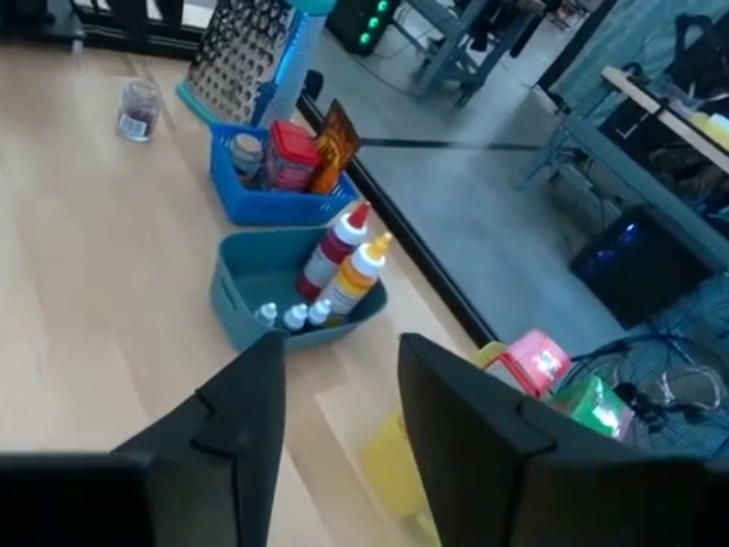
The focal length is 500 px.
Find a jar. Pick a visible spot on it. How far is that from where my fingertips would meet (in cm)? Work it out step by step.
Where the fingertips would meet: at (350, 355), depth ≈ 10.9 cm
Jar: at (140, 108), depth ≈ 53.0 cm
Forward = object depth - fingertip depth = 53.0 - 10.9 = 42.1 cm
Right of the fingertips ≈ -18.5 cm
Down from the fingertips ≈ -19.3 cm
Total distance = √(forward² + right² + down²) = √(42.1² + (-18.5)² + (-19.3)²) = 49.9 cm
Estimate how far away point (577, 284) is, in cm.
268.5
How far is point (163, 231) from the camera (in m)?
0.483
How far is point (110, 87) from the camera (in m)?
0.601
